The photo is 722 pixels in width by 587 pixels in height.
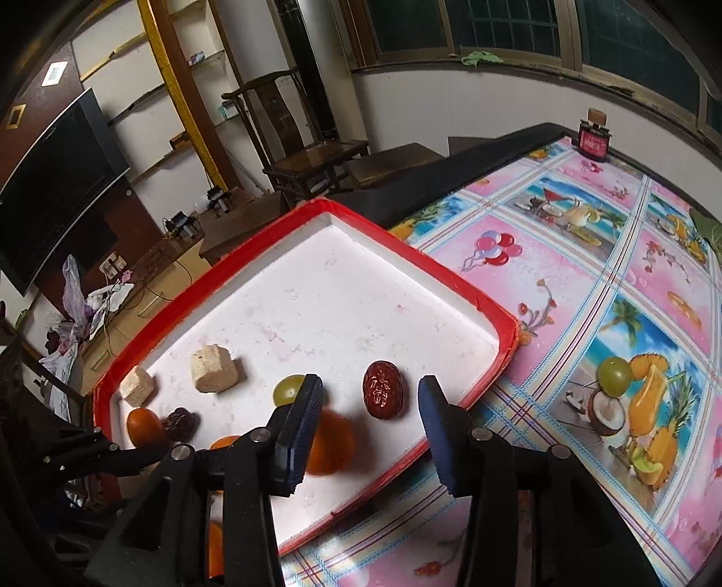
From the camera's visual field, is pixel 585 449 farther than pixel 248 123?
No

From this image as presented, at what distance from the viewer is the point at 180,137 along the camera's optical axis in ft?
3.93

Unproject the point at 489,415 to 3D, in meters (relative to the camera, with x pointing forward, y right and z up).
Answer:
(0.139, 0.069, -0.059)

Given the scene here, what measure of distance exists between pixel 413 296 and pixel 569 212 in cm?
21.2

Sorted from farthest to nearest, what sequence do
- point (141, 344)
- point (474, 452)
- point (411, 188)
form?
point (411, 188) → point (141, 344) → point (474, 452)

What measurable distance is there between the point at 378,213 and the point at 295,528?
0.901ft

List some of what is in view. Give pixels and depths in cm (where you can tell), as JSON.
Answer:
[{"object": "tray", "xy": [469, 294], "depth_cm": 15.9}, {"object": "red date", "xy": [383, 395], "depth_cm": 13.9}, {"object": "green grape", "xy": [614, 376]}, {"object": "small red jar", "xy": [594, 135]}]

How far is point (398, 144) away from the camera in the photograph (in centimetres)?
165.8

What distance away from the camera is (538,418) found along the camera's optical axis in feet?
0.42

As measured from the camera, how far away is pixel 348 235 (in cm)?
24.0

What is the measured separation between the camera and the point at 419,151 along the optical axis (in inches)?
40.69

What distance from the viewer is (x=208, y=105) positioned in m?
1.17

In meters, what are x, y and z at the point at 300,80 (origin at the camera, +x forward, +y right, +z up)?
(1.185, -0.399, 1.357)

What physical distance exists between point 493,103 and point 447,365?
4.624ft

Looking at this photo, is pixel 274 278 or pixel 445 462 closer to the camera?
pixel 445 462

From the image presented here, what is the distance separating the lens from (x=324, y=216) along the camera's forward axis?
0.822 ft

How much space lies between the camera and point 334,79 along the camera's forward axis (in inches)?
49.52

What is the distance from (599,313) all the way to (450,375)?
0.13 meters
